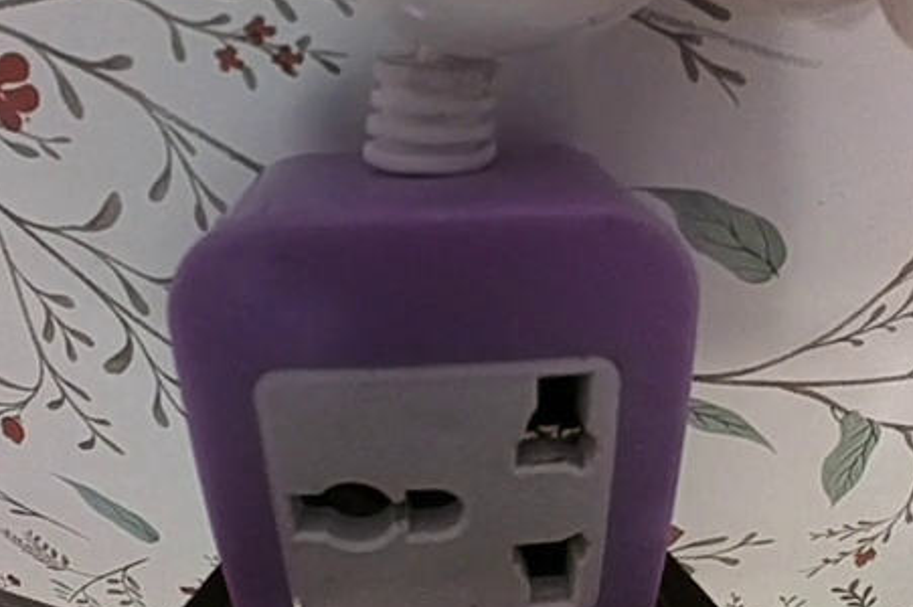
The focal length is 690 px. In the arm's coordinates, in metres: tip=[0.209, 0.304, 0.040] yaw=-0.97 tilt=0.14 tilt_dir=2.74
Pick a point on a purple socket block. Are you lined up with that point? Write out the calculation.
Purple socket block: at (349, 266)
Where the gripper would land: (466, 421)
Offset right in the picture ≈ -0.007 m
Offset up in the picture ≈ 0.059 m
Picture right, in the arm's axes = (cos(yaw), sin(yaw)) = (cos(-0.97), sin(-0.97)) = (0.565, -0.825)
Picture up, in the arm's axes = (-sin(yaw), cos(yaw)) = (0.825, 0.565)
Move = offset right × picture right + offset up × picture up = -0.007 × (0.565, -0.825) + 0.059 × (0.825, 0.565) = (0.045, 0.039) m
Goal = tip + move = (0.209, 0.304) + (0.045, 0.039) = (0.254, 0.343) m
Distance to move = √(0.045² + 0.039²) = 0.060 m
Lined up (within 0.02 m)? 0.060 ≥ 0.02, so no
